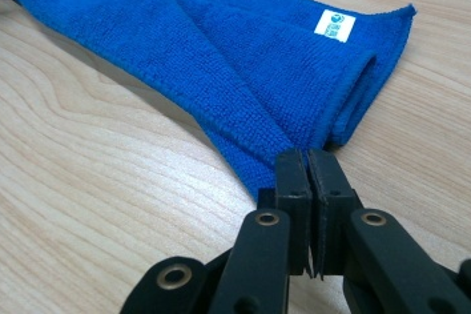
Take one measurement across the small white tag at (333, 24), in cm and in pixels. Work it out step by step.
Physical span ≈ 2.1 cm
Edges: (319, 20), (351, 30)
Span in pixels = sqrt((351 - 319)^2 + (30 - 20)^2) = 34 px
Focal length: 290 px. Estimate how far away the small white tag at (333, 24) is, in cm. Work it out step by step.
Depth = focal length * physical span / span in pixels = 290 * 2.1 / 34 = 17.9 cm
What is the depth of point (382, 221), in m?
0.069
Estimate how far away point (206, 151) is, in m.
0.138
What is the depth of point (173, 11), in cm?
16.8
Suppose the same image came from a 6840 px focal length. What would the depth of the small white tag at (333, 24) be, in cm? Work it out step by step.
Depth = focal length * physical span / span in pixels = 6840 * 2.1 / 34 = 422.5 cm
